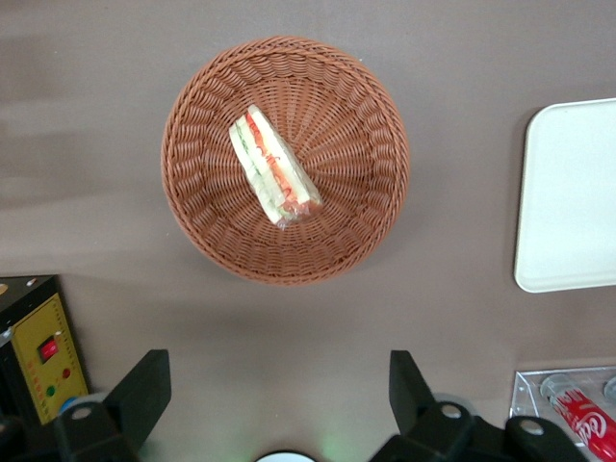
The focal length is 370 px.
the brown wicker basket at [323, 101] distance along gripper axis:
32cm
side offset from the gripper to the brown wicker basket at [323, 101]:
3cm to the right
Up or down in image to aim the fingers at the brown wicker basket at [323, 101]:
up
